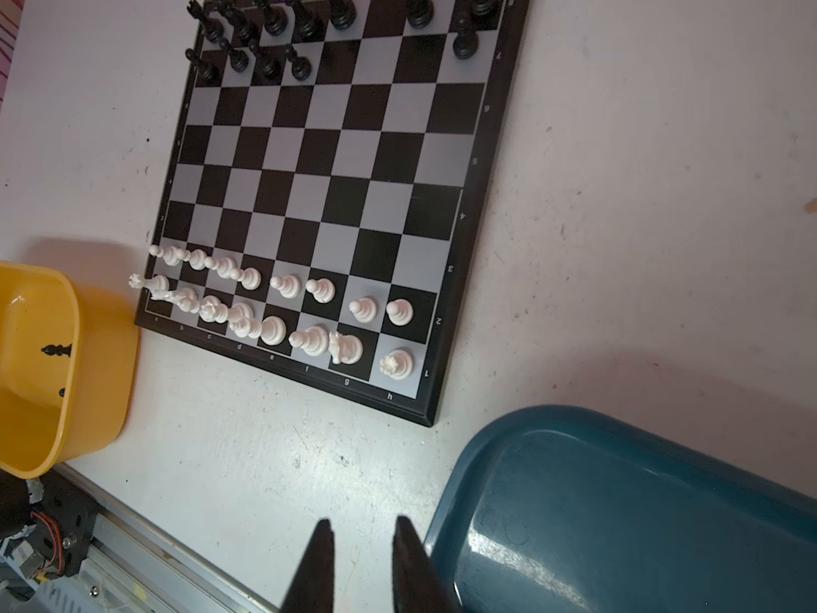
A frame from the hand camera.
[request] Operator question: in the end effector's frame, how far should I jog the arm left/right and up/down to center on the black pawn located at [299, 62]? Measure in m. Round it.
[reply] Left by 0.04m, up by 0.13m.
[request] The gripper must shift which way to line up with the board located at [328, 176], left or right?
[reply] Left.
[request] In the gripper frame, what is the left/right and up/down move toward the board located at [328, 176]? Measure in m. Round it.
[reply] Left by 0.02m, up by 0.06m.
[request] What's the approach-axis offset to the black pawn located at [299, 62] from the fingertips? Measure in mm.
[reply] 273mm.
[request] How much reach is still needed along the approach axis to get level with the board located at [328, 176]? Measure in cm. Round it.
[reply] 23cm.
